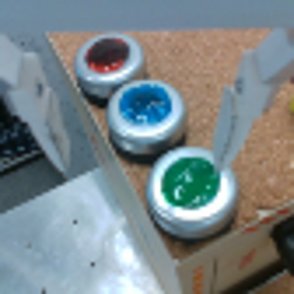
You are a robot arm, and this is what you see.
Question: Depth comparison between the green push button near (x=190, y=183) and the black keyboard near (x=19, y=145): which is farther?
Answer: Farther: the black keyboard

